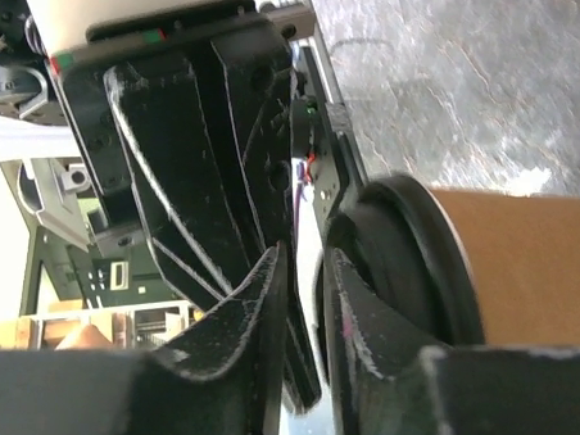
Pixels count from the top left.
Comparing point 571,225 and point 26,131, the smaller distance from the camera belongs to point 571,225.
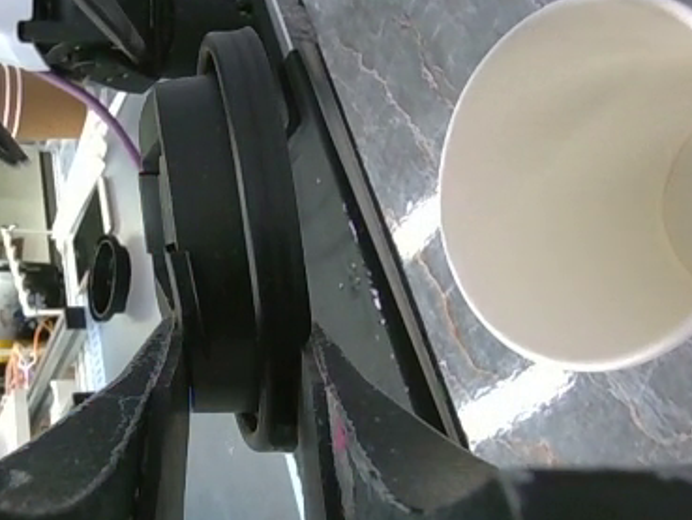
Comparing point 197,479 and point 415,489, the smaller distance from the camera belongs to point 415,489.
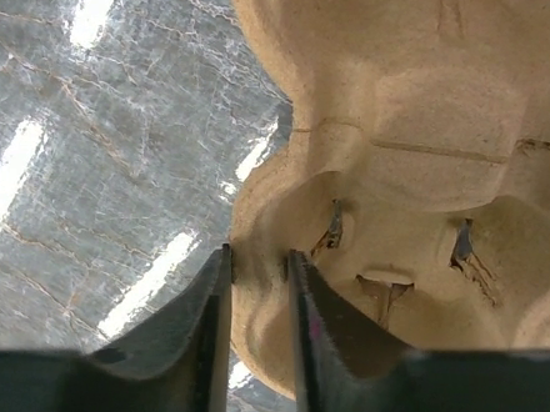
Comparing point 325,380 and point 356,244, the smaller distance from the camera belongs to point 325,380.
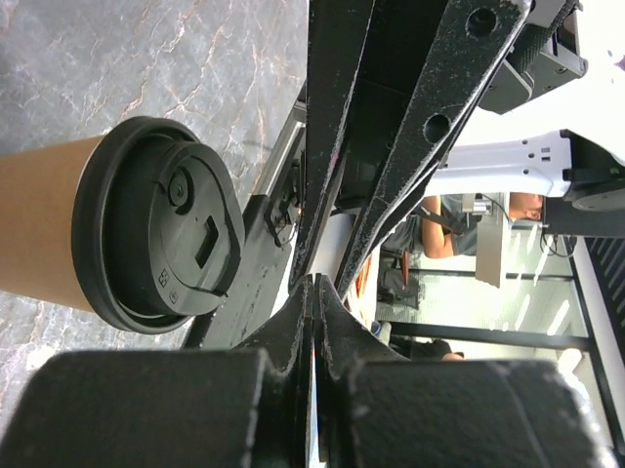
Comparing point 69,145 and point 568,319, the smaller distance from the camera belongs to point 69,145.
